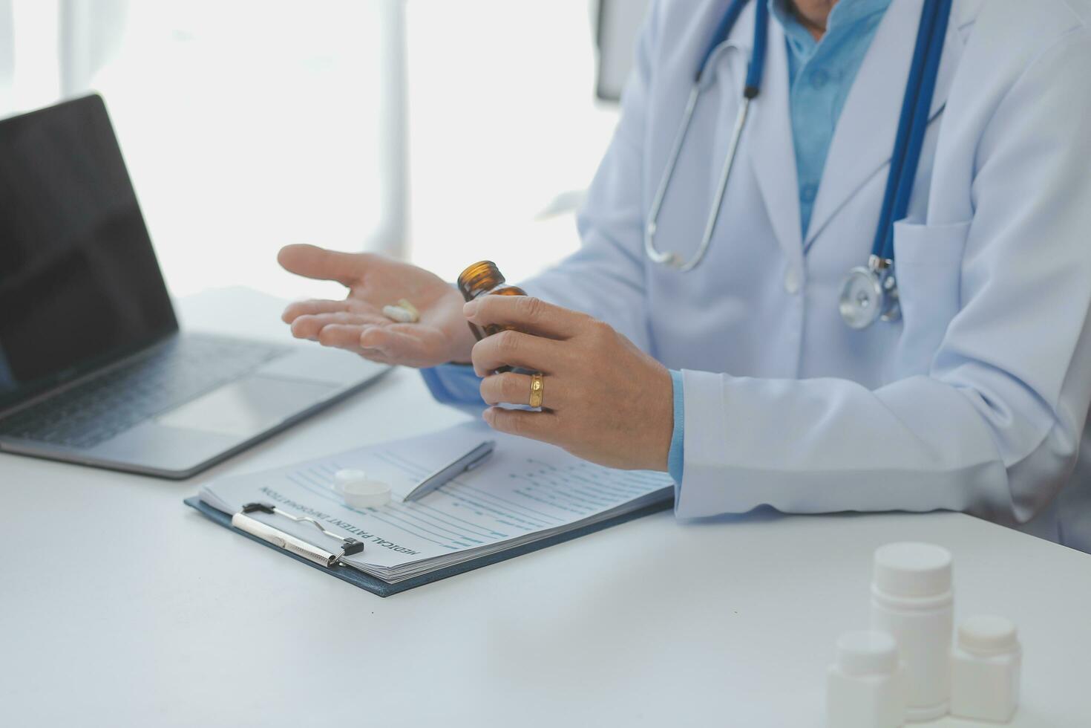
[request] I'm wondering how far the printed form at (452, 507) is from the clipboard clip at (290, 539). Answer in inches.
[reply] I'd say 4.7 inches.
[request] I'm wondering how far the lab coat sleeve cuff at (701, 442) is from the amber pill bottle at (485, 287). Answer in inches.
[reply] I'd say 7.0 inches.
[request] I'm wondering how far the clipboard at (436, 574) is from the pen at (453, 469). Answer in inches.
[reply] I'd say 6.3 inches.
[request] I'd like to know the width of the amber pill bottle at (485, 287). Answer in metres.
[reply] Best guess: 0.045 metres.
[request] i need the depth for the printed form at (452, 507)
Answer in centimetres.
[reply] Maybe 120.1 centimetres.
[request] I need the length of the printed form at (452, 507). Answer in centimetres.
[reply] Around 31.9 centimetres long.
